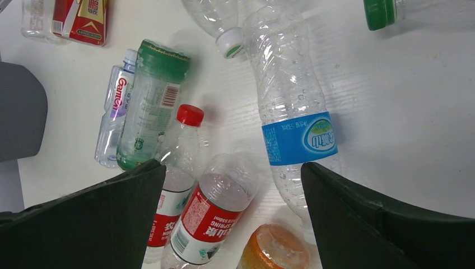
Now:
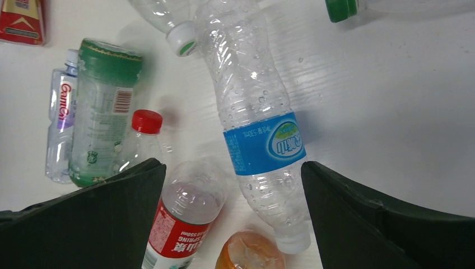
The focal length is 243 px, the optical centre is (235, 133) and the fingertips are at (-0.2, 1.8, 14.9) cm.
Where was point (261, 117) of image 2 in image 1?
[298, 115]
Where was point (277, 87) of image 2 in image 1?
[314, 89]
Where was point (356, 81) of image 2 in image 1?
[390, 87]
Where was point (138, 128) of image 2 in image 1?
[183, 120]
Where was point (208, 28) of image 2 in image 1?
[256, 33]
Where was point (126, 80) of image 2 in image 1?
[176, 77]
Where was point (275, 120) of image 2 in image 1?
[312, 116]
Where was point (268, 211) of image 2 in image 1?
[298, 201]
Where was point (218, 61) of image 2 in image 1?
[263, 62]
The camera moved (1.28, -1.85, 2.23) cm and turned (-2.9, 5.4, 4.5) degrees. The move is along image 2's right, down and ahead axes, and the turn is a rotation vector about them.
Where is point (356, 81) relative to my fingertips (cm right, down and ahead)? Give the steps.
Match in image 1: (390, 87)
Lens distortion: small
With the camera's turn undone = (390, 87) rotated by (2.9, -5.4, -4.5) degrees = (357, 66)
Shift in y = 66 - 81 = -15 px
Pixels from centre = 66 - 133 = -67 px
Depth = (focal length · move down - pixels from centre · move ahead) / shift = (243 · (-1.85) - (-67) · 2.23) / (-15) = (-449.55 - (-149.41)) / (-15) = -300.14 / (-15) = 20.0 cm
Right of the camera = (x - centre x) · depth / focal length = (356 - 235) · 20.0 / 243 = 10.0 cm
Down from the camera = (y - centre y) · depth / focal length = (81 - 133) · 20.0 / 243 = -4.3 cm
From the fingertips = (right, down, depth) - fingertips = (10.0, -4.3, 20.0) - (-0.2, 1.8, 14.9) = (10.2, -6.1, 5.1) cm
Is that point where the fingertips would close? no
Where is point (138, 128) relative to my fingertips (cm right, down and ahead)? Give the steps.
Match in image 1: (183, 120)
Lens distortion: small
With the camera's turn undone = (183, 120) rotated by (2.9, -5.4, -4.5) degrees = (157, 112)
Shift in x = 157 - 138 = 19 px
Pixels from centre = 157 - 235 = -78 px
Depth = (focal length · move right - pixels from centre · move ahead) / shift = (243 · 1.28 - (-78) · 2.23) / 19 = (311.04 - (-173.94)) / 19 = 484.98 / 19 = 25.5 cm
Right of the camera = (x - centre x) · depth / focal length = (138 - 235) · 25.5 / 243 = -10.2 cm
Down from the camera = (y - centre y) · depth / focal length = (128 - 133) · 25.5 / 243 = -0.5 cm
From the fingertips = (right, down, depth) - fingertips = (-10.2, -0.5, 25.5) - (-0.2, 1.8, 14.9) = (-10.0, -2.3, 10.6) cm
Is that point where the fingertips would close? no
